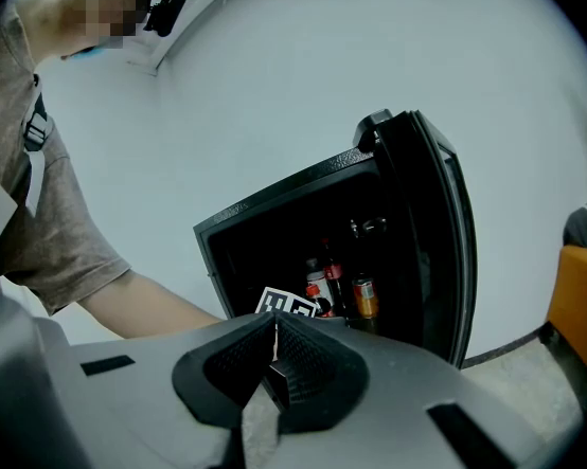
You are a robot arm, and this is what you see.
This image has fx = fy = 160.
Camera distance of the surface at column 174, row 194 (mm)? Reply in plain English.
The camera is 816 millimetres from the surface at column 174, row 194.

How far is the surface at column 243, row 83 from the surface at column 217, row 95 (mm)? Reply in plain English.
Approximately 176 millimetres.

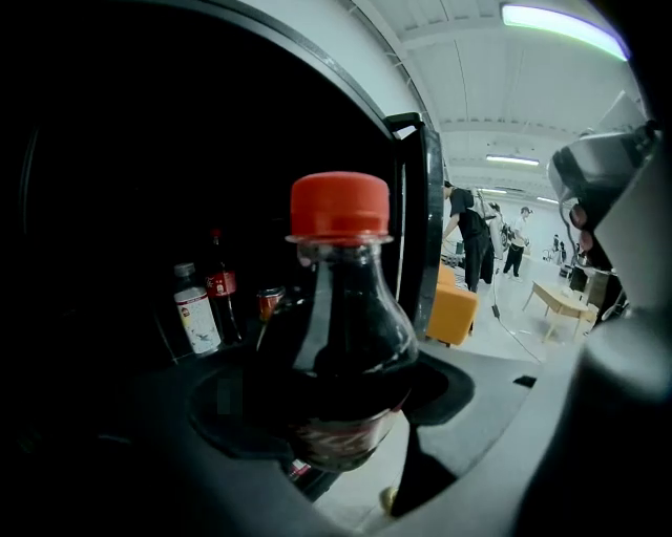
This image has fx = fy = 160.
Camera distance of the surface at column 464, row 165 (mm)? Reply in plain English.
The camera is 3160 millimetres from the surface at column 464, row 165.

How far is the surface at column 464, row 165 from the surface at column 198, row 303 (mm)? Reply in plain English.
Approximately 5545 millimetres.

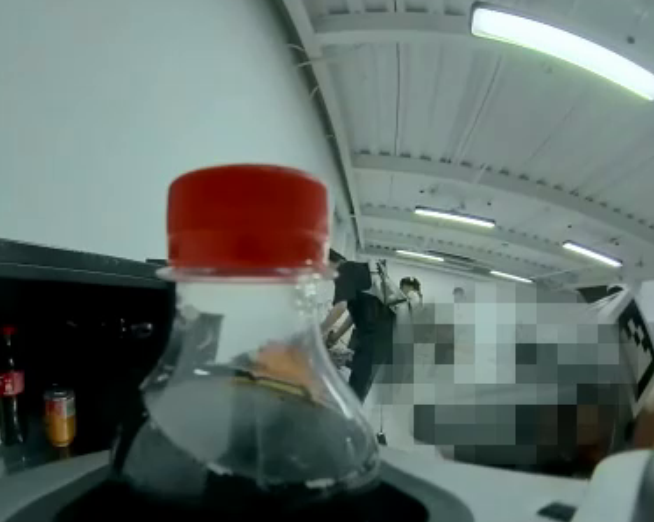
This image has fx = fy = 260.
Camera distance of the surface at column 341, row 104 (mm)? Reply in plain English.
The camera is 2692 millimetres from the surface at column 341, row 104.

How far is the surface at column 276, row 459 from the surface at column 370, row 118 (mm)? Reply in plain English.
Approximately 3247 millimetres.

